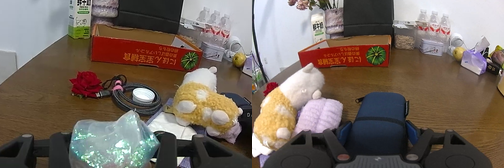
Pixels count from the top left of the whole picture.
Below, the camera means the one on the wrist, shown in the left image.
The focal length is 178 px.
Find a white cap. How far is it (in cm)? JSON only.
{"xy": [142, 94], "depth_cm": 31.9}
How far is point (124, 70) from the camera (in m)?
0.447
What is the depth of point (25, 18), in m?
0.822
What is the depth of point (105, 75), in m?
0.411
